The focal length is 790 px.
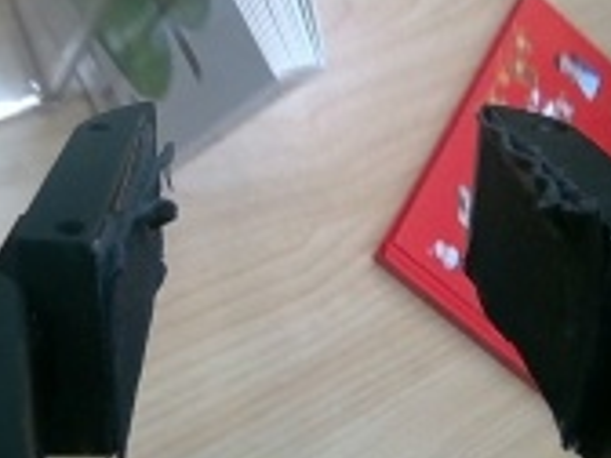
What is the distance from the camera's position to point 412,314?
358mm

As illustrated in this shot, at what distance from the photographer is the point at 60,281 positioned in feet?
0.242

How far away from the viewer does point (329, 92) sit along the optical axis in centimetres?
35.7

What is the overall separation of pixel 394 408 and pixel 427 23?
7.25 inches

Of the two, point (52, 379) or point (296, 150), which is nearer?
point (52, 379)

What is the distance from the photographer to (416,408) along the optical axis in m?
0.350

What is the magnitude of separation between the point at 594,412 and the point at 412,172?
0.293m

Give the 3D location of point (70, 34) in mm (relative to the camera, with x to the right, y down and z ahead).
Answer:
(-88, -73, 285)

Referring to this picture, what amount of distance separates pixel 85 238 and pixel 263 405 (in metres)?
0.255

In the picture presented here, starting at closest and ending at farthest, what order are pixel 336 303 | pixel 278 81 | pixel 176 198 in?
1. pixel 278 81
2. pixel 176 198
3. pixel 336 303

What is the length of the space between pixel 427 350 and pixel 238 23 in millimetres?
208

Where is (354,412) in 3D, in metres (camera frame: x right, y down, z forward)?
(0.019, 0.075, 0.337)

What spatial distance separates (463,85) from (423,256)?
0.096 m

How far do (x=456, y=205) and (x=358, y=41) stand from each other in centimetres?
8.8

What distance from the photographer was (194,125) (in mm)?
240

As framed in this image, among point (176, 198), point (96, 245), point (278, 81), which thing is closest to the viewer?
point (96, 245)

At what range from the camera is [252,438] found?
0.315 meters

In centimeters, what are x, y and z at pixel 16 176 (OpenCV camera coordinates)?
(-10.9, -2.0, 28.8)

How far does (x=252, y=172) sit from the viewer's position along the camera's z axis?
1.092ft

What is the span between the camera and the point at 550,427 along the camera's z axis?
38.1cm

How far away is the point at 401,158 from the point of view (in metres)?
0.369

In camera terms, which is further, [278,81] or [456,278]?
[456,278]
